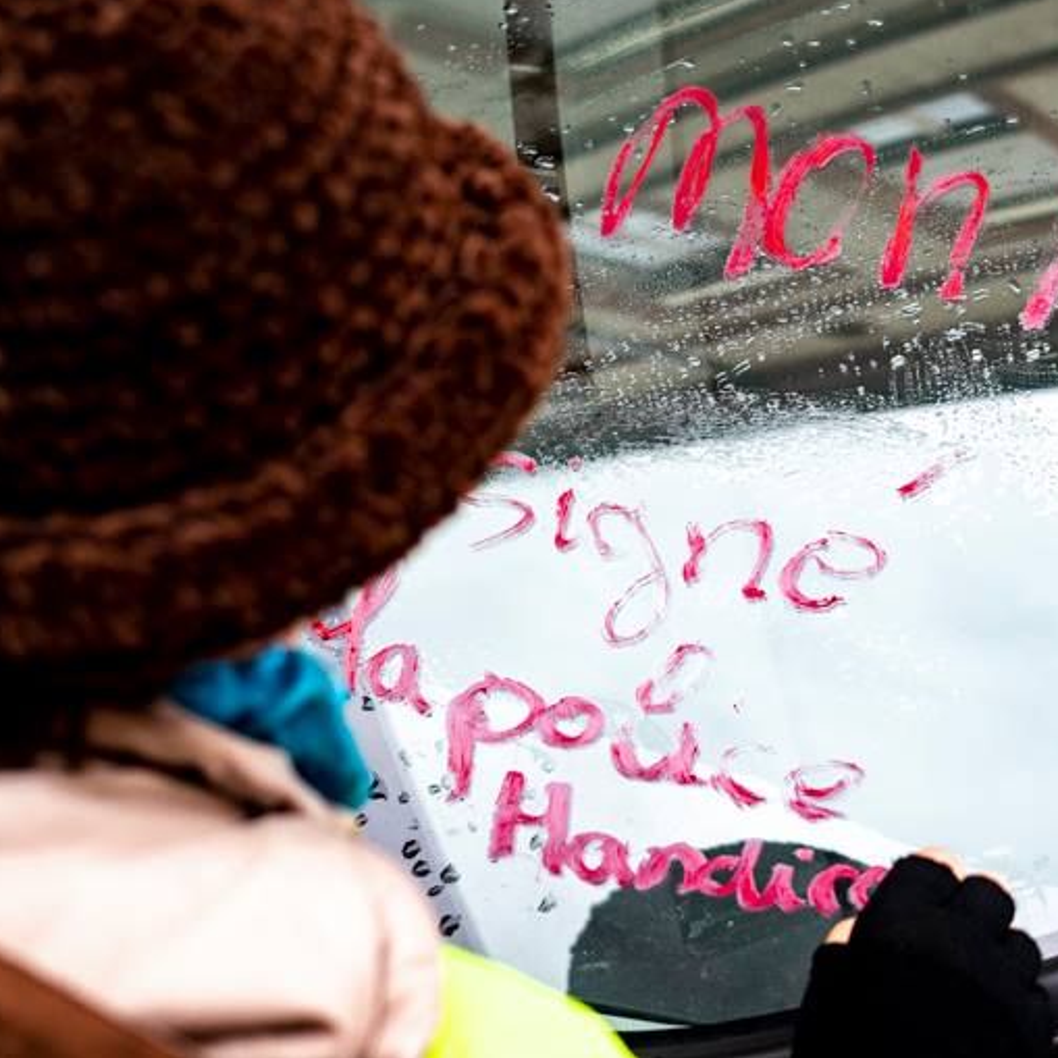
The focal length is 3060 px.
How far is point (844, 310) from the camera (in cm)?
183.4
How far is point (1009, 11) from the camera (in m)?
1.863
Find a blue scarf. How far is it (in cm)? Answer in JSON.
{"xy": [283, 716], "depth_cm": 116.6}
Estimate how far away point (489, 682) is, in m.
1.843
